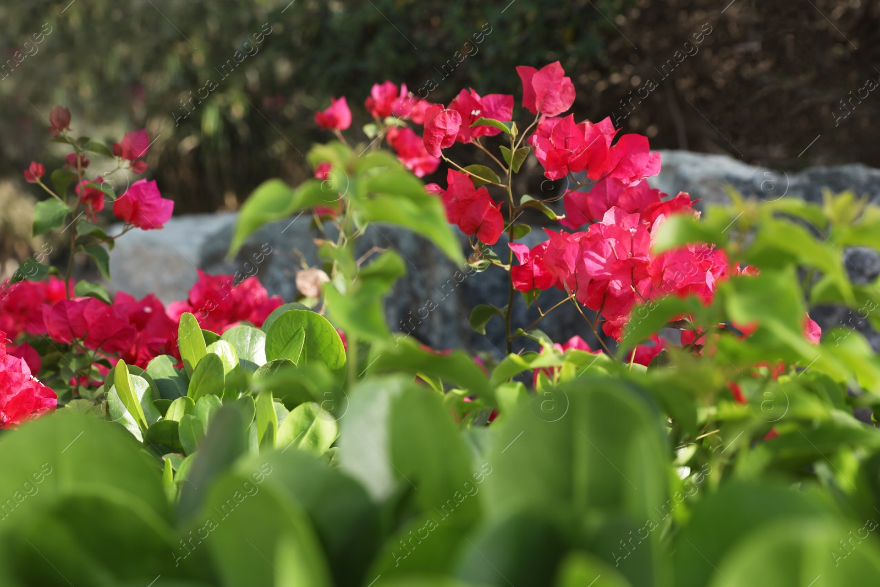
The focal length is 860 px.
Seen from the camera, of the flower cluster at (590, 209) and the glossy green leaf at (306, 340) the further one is the flower cluster.
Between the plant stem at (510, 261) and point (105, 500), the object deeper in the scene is the plant stem at (510, 261).
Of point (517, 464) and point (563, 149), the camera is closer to point (517, 464).
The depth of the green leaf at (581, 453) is 323 millimeters.
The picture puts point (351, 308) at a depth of 334 millimeters.
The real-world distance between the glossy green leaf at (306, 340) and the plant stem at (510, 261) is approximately 163 millimeters.
